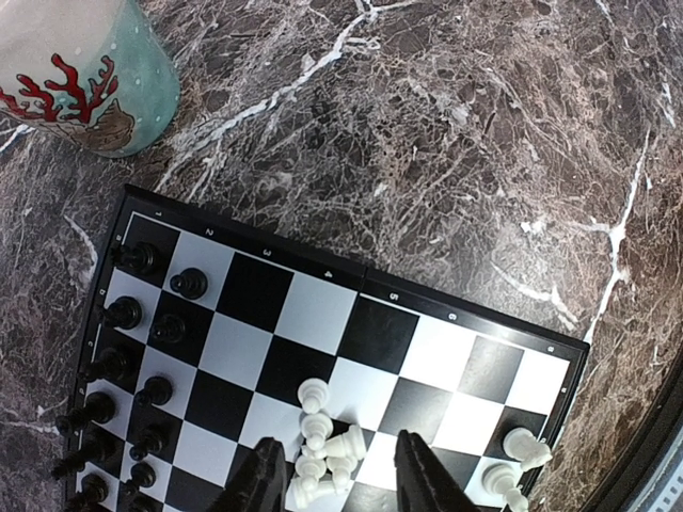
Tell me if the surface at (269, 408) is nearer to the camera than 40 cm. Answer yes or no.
yes
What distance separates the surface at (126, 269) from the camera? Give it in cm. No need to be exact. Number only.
18
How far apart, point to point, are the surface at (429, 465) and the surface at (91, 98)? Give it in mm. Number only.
182
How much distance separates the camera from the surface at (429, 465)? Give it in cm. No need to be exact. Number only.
7
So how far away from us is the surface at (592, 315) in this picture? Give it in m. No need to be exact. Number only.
0.19
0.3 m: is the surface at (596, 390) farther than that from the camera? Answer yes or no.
no
